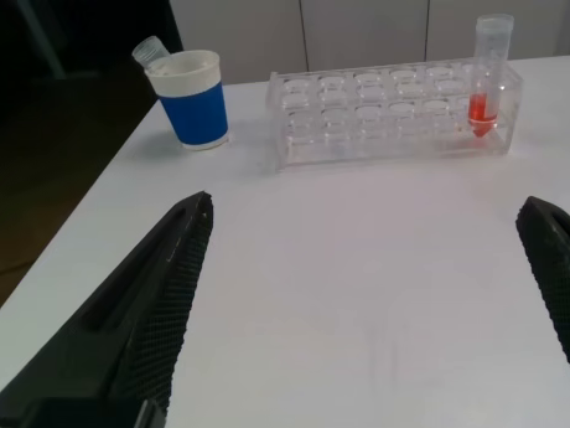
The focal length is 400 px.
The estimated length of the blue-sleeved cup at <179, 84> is 110 mm.
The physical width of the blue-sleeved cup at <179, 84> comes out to 64 mm.
